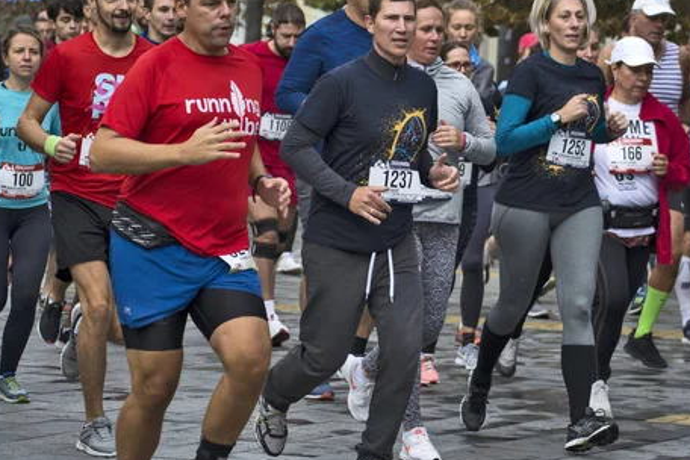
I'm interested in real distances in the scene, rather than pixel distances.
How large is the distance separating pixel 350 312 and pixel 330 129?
695 mm

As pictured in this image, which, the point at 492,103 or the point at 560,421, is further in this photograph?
the point at 492,103

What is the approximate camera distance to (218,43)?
1096 centimetres

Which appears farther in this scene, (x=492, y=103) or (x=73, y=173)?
(x=492, y=103)

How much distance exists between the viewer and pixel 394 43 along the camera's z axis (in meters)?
12.5

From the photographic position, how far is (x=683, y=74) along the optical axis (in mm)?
20672

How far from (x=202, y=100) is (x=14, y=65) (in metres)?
5.88

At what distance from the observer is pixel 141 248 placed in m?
10.9

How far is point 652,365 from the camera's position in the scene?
62.6ft

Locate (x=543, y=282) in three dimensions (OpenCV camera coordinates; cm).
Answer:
(93, 24, 1562)

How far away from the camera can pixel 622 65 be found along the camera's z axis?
16.0 meters

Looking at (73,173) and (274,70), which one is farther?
(274,70)

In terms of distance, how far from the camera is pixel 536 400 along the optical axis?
16.7 meters

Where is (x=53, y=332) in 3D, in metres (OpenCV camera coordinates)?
(-1.65, 0.58, 18.95)

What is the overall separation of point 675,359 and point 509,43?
27.0 metres

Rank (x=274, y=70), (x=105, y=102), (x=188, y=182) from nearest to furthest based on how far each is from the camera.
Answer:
(x=188, y=182) → (x=105, y=102) → (x=274, y=70)

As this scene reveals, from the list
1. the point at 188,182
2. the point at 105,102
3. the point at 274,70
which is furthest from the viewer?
the point at 274,70

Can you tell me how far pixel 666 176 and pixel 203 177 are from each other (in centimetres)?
582

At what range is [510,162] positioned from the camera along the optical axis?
48.2ft

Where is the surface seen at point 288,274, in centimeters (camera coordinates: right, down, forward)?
(-48, 37, 2801)

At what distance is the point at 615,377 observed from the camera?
18326 millimetres

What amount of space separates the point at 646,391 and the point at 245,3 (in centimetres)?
2818

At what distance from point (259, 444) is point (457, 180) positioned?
1.38 meters
